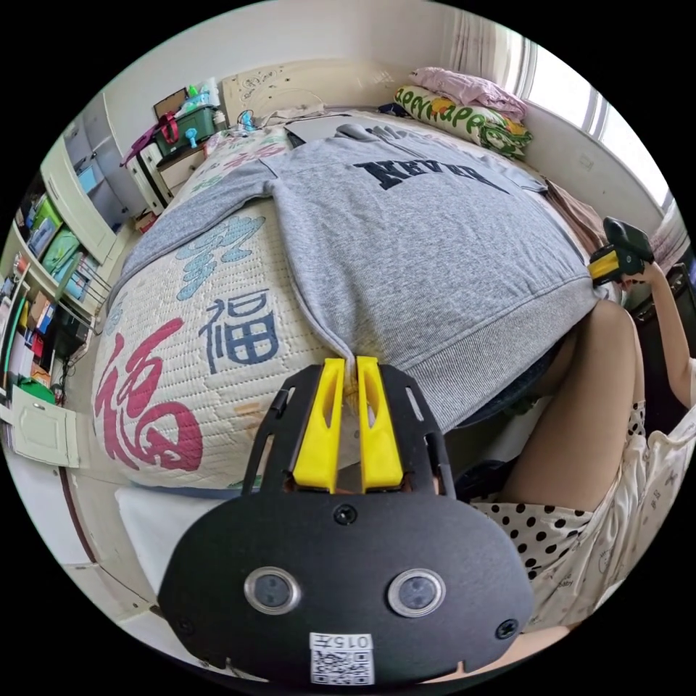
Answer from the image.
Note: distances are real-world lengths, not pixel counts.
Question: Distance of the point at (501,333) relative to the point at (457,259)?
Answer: 0.120 meters.

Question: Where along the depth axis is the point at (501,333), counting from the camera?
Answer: 0.216 meters.

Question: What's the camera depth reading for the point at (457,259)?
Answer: 0.247 meters.

